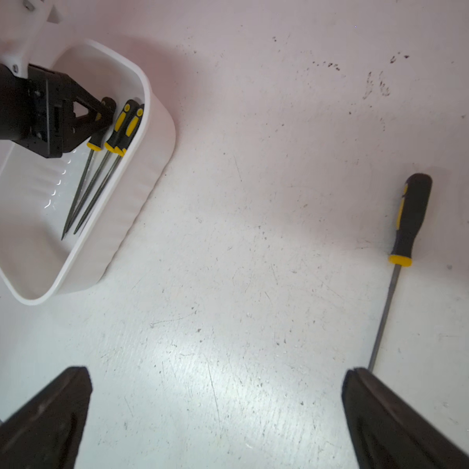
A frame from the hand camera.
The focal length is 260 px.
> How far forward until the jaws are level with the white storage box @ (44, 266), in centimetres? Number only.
21.3
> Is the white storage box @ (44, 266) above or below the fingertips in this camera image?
above
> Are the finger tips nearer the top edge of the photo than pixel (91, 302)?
no
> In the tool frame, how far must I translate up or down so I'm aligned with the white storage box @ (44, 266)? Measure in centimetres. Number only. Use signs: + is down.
9.3
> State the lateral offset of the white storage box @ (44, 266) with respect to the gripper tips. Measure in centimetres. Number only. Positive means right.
-22.4
